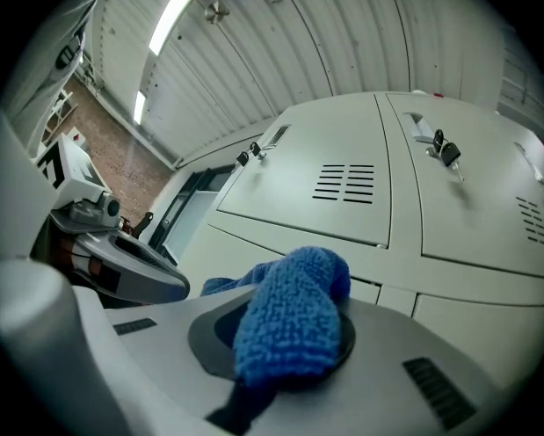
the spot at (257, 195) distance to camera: 8 in
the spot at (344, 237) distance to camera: 4 in
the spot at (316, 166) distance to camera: 7 in
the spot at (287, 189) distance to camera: 7 in
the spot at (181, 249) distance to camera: 70 in
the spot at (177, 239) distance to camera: 78 in
